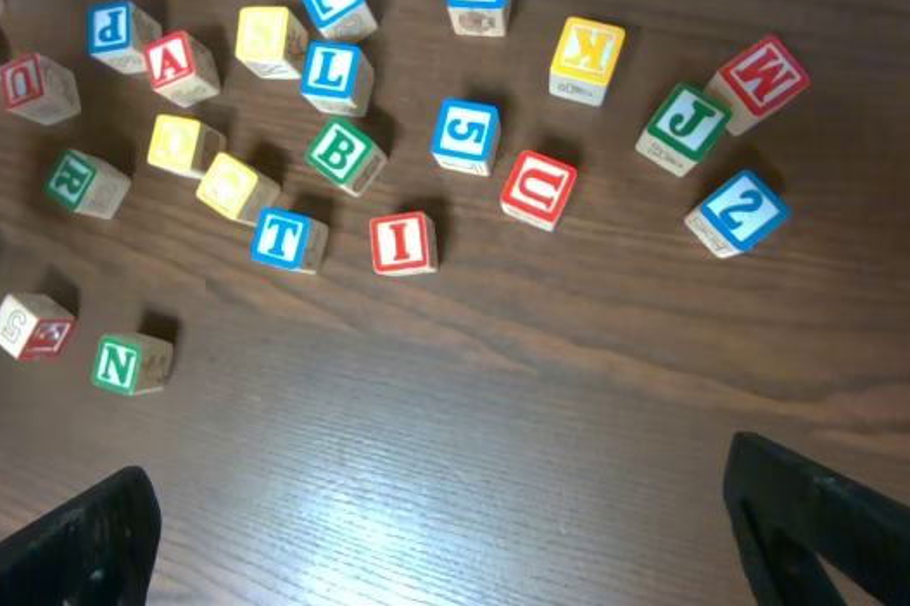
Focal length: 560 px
With sorted(objs, key=lambda o: -o.x), would the red-faced wooden cube at (37, 80) appear after or before a detection at the image's centre column?
Answer:
after
Tapping the yellow block at (589, 47) on its right side as the camera sees it: will that move the yellow block at (589, 47) away from the red-faced wooden cube at (37, 80)?
Answer:
no
